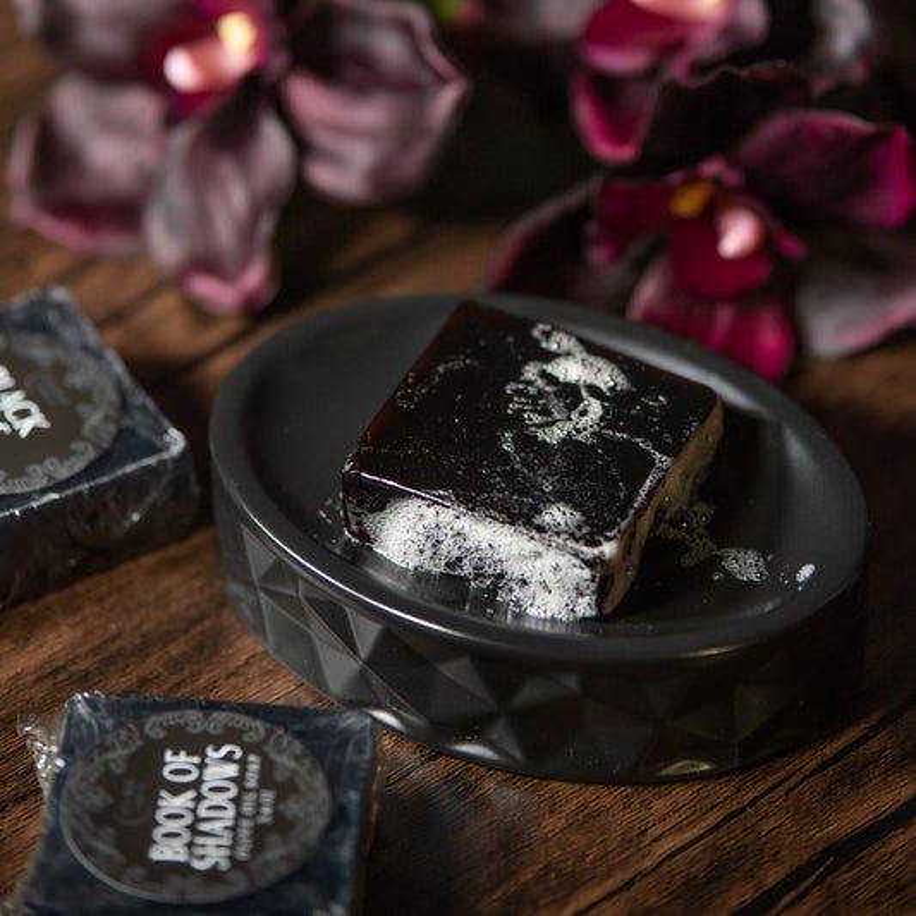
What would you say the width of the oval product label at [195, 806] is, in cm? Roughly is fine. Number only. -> 5
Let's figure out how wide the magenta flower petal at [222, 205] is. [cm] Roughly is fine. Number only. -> 3
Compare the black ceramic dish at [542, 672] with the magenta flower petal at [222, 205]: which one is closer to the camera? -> black ceramic dish
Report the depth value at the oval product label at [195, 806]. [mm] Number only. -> 353
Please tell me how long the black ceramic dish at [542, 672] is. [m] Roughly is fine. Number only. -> 0.13
